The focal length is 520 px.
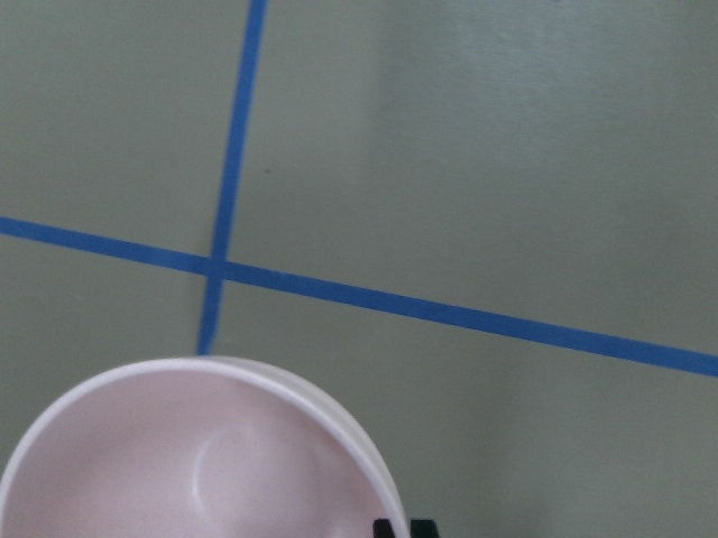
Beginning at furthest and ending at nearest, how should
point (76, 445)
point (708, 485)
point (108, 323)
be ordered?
1. point (108, 323)
2. point (708, 485)
3. point (76, 445)

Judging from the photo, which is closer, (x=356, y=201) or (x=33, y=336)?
(x=356, y=201)

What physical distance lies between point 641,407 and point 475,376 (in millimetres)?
81

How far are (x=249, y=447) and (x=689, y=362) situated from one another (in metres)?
0.210

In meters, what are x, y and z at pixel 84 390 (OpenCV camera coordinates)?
(-0.094, 0.042, 0.176)

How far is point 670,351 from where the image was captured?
0.250 metres

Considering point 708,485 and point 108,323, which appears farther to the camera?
point 108,323

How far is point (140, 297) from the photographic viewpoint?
0.292 metres

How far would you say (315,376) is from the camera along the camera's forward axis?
27.7cm

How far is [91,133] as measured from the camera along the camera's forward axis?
29.7cm

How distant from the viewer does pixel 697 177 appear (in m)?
0.250

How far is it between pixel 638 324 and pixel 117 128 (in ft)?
0.978

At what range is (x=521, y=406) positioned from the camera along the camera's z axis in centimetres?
26.1

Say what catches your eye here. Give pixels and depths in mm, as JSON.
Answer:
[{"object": "bowl", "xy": [191, 461], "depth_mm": 211}]

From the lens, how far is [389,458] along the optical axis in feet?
0.886

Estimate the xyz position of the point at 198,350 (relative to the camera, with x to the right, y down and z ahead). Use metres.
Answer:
(-0.090, 0.046, 0.287)

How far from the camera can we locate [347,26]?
0.276m

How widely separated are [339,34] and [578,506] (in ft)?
0.892
